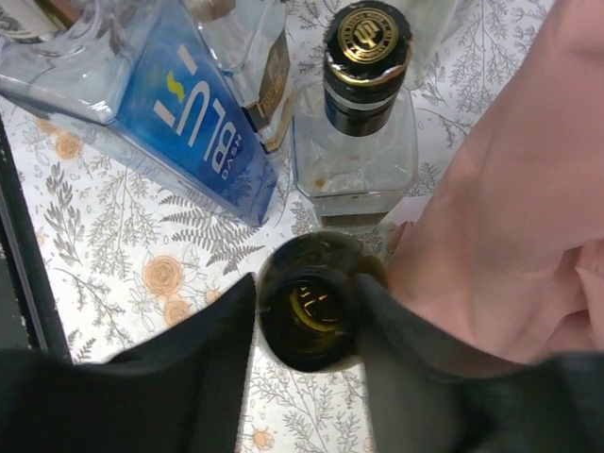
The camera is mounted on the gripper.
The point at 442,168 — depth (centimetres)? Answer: 40.2 cm
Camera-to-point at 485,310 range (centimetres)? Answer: 21.4 cm
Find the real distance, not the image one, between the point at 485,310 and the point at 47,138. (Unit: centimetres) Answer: 45.4 cm
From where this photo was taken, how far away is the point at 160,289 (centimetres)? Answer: 40.7 cm
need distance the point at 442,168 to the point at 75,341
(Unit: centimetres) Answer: 40.4 cm
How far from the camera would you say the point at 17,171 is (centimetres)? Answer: 43.6 cm
